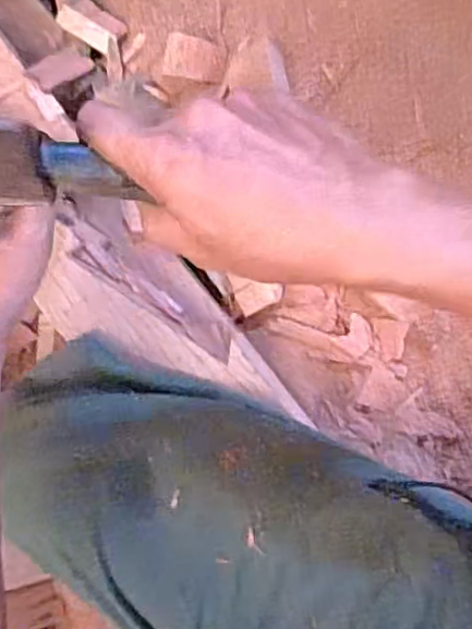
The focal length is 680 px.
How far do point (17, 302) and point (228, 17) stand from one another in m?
0.394

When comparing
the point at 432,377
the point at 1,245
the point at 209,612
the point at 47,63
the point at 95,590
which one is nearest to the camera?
the point at 1,245

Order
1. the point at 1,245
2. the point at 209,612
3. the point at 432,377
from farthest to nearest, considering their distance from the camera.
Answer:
1. the point at 432,377
2. the point at 209,612
3. the point at 1,245

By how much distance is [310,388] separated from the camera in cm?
60.6

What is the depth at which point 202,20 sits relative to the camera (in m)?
0.655

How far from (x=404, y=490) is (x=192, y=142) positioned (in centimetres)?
28.9

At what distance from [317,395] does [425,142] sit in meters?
0.244

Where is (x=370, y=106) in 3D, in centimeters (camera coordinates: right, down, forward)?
(12.2, -19.0, 59.6)

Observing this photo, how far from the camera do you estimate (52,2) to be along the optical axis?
2.341 ft

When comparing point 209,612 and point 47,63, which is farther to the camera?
point 47,63

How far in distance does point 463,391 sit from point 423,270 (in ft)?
1.177

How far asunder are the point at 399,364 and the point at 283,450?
17.0cm

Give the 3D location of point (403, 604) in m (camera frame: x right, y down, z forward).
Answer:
(0.096, 0.163, 0.402)

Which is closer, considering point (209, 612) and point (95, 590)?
point (209, 612)

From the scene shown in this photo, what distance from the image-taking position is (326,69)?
610 millimetres

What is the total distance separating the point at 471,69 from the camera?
1.858ft

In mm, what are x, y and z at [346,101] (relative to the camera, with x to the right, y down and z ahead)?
(101, -196, 602)

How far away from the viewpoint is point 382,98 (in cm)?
59.3

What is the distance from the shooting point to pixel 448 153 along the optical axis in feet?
1.899

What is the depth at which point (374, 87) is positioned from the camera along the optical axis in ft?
1.952

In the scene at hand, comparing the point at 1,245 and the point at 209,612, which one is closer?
the point at 1,245

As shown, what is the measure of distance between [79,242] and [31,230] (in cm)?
17.3

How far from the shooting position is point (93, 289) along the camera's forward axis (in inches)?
22.02
